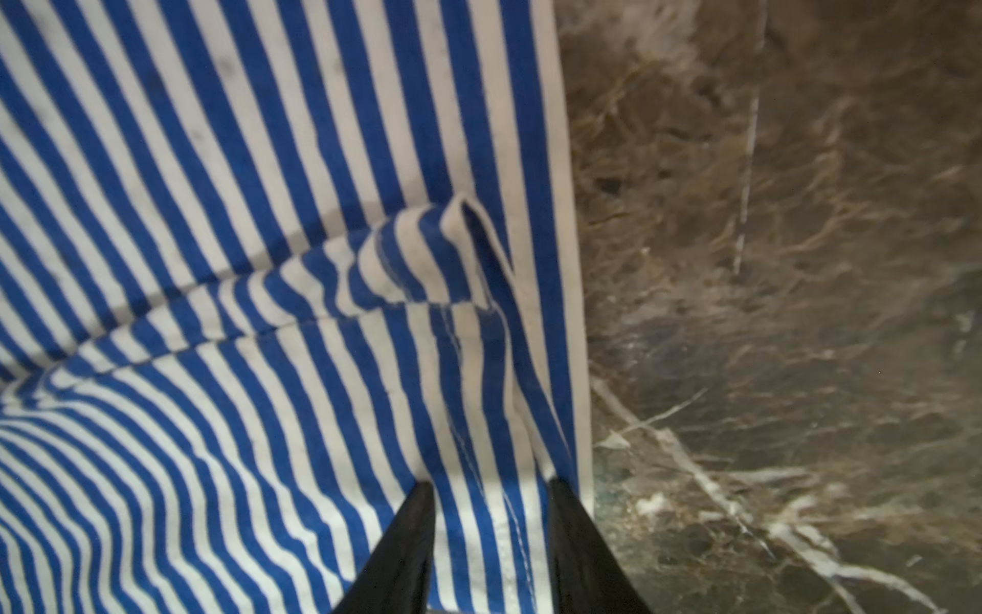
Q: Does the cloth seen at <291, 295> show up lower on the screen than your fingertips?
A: No.
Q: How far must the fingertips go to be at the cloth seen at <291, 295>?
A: 7.1 cm, roughly.
